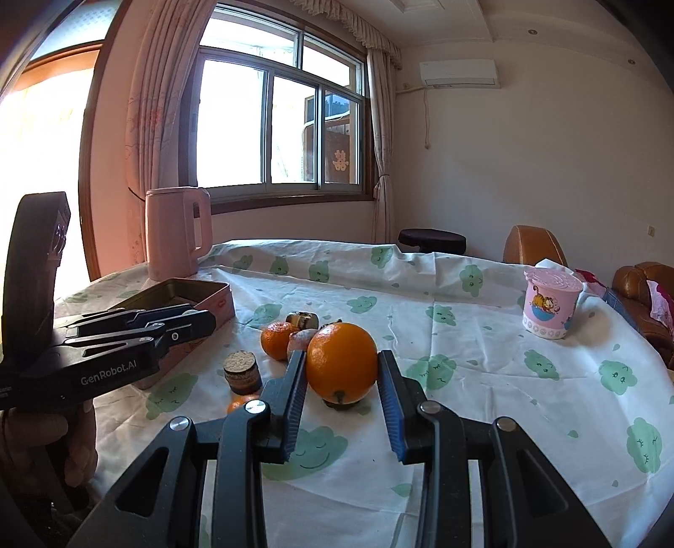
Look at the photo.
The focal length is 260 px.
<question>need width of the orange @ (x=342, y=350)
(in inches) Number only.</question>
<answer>1.2</answer>
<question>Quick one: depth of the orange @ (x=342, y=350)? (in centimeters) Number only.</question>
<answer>11.1</answer>
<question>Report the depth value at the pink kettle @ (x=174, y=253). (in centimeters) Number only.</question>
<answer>50.2</answer>
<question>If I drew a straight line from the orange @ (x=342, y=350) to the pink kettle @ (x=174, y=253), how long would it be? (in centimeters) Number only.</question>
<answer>55.7</answer>
